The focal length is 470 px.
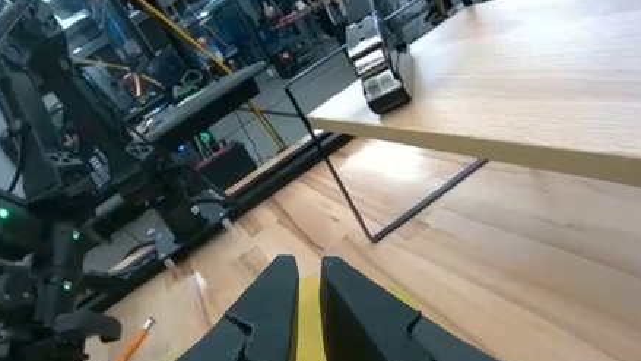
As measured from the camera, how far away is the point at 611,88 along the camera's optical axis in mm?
205

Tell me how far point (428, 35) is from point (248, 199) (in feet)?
1.292

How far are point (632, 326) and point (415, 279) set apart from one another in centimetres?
15.4

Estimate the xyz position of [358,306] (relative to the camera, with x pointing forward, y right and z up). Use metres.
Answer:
(0.081, 0.006, -0.021)

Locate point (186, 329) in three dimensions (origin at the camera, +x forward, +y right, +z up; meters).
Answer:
(0.507, -0.149, -0.165)

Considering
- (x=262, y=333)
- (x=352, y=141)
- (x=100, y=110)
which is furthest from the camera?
(x=352, y=141)

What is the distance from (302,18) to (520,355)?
469.9 cm

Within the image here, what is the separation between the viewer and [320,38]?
4.797 meters

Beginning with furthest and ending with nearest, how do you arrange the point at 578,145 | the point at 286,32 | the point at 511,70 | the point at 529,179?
the point at 286,32
the point at 529,179
the point at 511,70
the point at 578,145

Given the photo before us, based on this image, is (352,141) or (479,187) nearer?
(479,187)

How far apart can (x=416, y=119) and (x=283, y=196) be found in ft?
1.487

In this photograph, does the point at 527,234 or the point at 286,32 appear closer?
the point at 527,234

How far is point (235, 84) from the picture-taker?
1.173 m

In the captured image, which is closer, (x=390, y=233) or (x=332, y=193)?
(x=390, y=233)

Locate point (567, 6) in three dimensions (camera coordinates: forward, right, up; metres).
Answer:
(0.324, 0.157, 0.112)

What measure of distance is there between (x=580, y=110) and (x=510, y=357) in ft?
0.534

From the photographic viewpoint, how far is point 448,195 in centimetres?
49.9

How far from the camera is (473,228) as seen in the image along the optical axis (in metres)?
0.427

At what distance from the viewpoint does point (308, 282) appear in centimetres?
46.8

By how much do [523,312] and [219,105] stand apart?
0.951 metres

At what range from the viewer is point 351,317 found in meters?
0.082

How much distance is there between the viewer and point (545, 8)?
34.5cm

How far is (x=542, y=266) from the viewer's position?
1.148 feet
